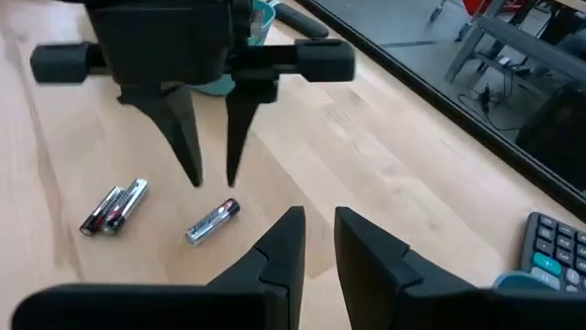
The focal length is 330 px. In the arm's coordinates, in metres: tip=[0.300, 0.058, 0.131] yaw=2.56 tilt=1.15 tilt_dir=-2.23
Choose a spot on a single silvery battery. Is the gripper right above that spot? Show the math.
Single silvery battery: pixel (213, 220)
Going straight down, the gripper lands: below the picture
Offset right in the picture ≈ -0.049 m
Offset up in the picture ≈ 0.087 m
Picture right, in the arm's axes = (cos(yaw), sin(yaw)) = (cos(2.56), sin(2.56)) = (-0.836, 0.549)
Picture up, in the arm's axes = (-sin(yaw), cos(yaw)) = (-0.549, -0.836)
Move = offset right · picture right + offset up · picture up = -0.049 · (-0.836, 0.549) + 0.087 · (-0.549, -0.836) = (-0.007, -0.100) m
Target = tip + move = (0.300, 0.058) + (-0.007, -0.100) = (0.293, -0.042) m
Distance to move = √((-0.007)² + (-0.100)²) = 0.100 m
Lined up (within 0.02 m)? 0.100 ≥ 0.02, so no
